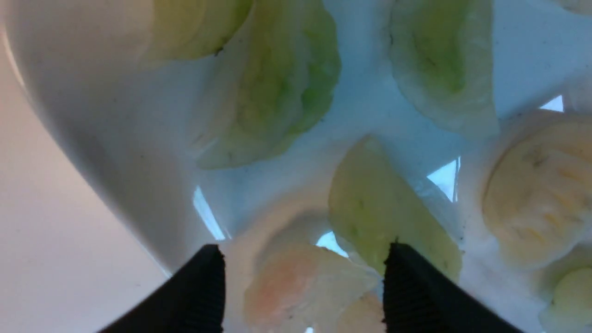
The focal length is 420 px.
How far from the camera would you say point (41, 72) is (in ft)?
0.361

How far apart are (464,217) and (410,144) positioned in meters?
0.037

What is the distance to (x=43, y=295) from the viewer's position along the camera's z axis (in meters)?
0.145

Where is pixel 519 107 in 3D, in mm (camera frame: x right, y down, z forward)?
(72, -21, 137)

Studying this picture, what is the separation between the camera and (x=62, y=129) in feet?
0.391

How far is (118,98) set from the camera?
0.111 meters

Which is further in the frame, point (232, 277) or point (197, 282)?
point (232, 277)

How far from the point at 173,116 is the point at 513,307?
15.9 cm

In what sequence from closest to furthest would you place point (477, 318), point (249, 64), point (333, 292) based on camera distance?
point (477, 318) → point (249, 64) → point (333, 292)

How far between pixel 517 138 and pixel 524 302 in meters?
0.080

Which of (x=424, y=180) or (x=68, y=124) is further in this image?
(x=424, y=180)

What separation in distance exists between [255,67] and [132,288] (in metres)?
0.096

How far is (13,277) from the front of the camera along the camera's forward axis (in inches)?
5.50

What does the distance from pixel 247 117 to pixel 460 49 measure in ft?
0.197

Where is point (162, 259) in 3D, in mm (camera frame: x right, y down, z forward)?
(-47, 30, 145)

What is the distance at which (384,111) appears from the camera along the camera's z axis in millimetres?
129

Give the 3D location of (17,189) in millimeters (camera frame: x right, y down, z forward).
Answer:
(-85, 5, 126)

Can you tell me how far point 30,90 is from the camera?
114 mm

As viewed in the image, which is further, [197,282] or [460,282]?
[460,282]

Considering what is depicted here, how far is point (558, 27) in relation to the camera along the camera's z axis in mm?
127

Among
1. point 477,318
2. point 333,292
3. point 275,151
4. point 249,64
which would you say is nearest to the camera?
point 477,318

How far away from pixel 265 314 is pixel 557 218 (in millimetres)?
104

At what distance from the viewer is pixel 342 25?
11.5 cm
